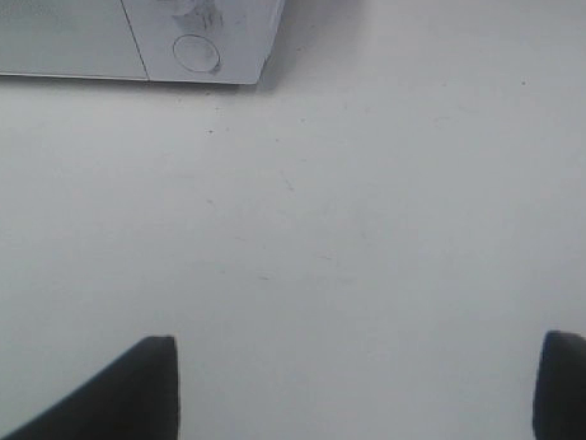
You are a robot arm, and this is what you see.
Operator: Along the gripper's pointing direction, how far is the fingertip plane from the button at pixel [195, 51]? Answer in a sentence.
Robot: Only counting the approach direction, the button at pixel [195, 51] is forward of the fingertip plane by 419 millimeters.
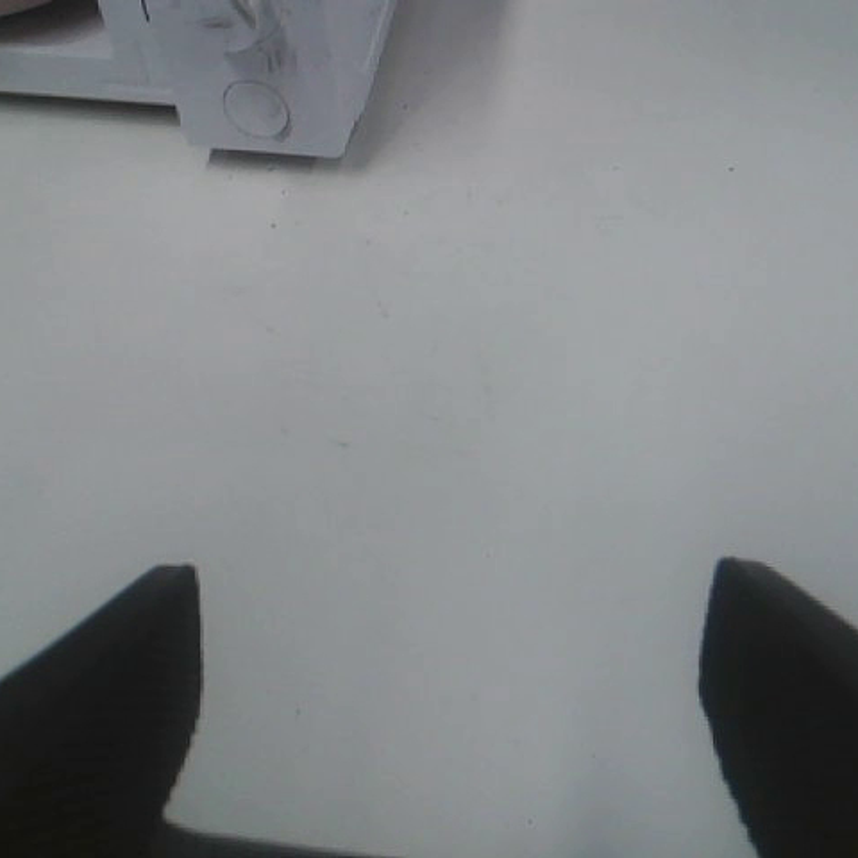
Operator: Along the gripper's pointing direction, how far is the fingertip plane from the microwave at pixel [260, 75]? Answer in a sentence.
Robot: Only counting the approach direction, the microwave at pixel [260, 75] is forward of the fingertip plane by 403 millimeters.
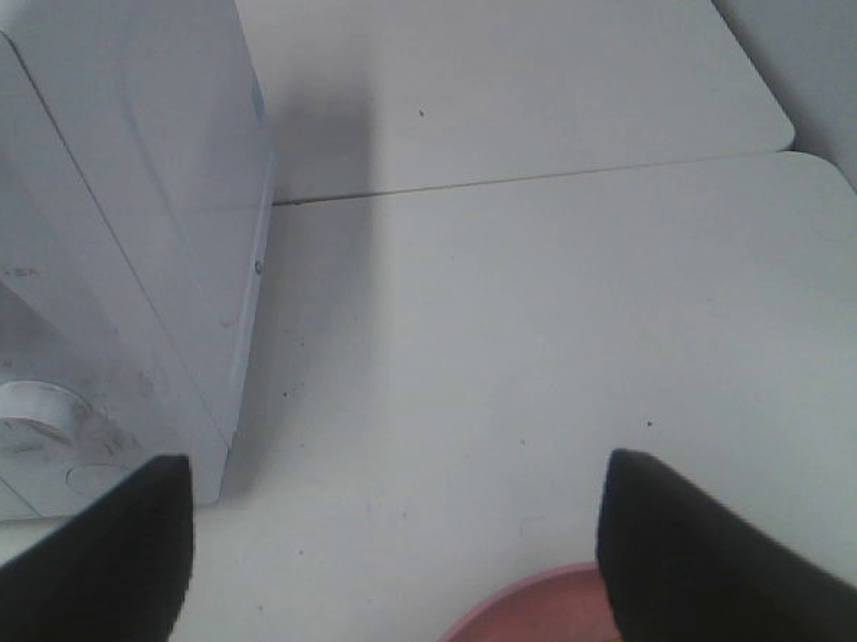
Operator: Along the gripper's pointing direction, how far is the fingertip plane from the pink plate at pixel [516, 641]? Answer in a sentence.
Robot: Only counting the approach direction, the pink plate at pixel [516, 641] is forward of the fingertip plane by 136 millimeters.
